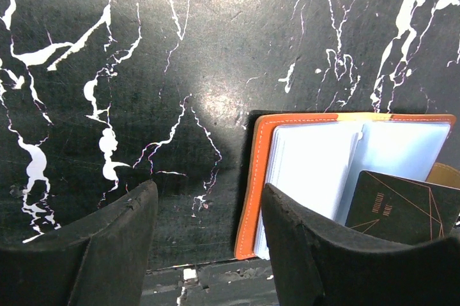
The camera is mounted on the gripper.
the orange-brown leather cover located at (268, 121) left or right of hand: Right
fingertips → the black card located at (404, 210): 12 centimetres
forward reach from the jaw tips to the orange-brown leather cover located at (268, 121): 3 centimetres
